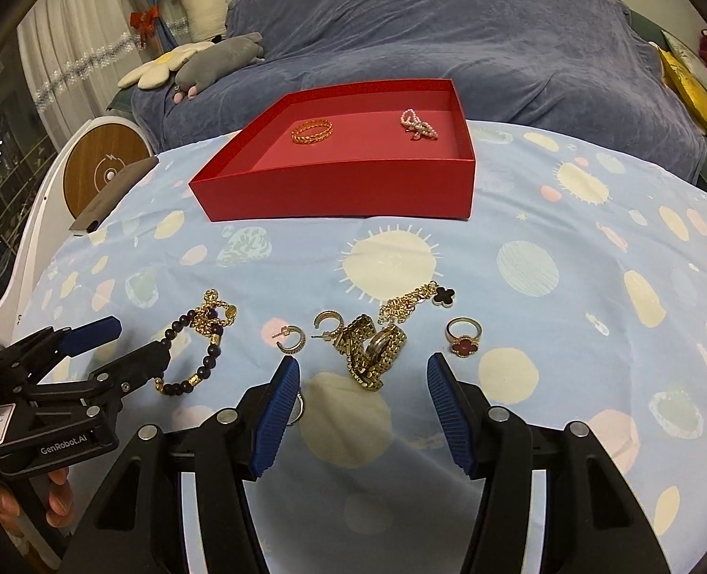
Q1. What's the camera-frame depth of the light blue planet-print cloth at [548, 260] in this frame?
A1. 0.167 m

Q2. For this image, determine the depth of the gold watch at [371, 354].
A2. 0.146 m

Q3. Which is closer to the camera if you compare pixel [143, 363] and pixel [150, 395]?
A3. pixel [143, 363]

